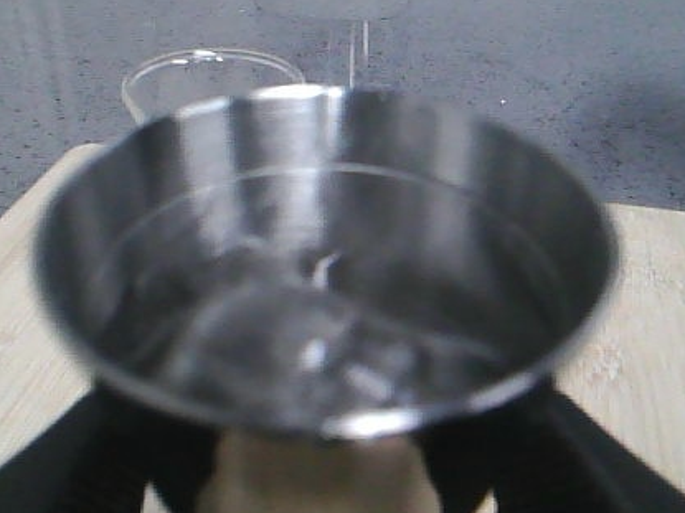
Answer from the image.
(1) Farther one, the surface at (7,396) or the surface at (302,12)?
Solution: The surface at (302,12) is farther.
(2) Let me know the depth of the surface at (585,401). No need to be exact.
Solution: Depth: 0.21m.
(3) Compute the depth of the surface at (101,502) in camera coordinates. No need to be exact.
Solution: It's 0.09m away.
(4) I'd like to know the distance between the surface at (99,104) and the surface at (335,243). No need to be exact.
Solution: approx 0.30m
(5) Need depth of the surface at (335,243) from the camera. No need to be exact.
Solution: The surface at (335,243) sits about 0.12m away.
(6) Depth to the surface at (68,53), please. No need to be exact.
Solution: Roughly 0.44m from the viewpoint.
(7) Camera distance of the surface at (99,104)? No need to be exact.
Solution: The depth is 0.38m.
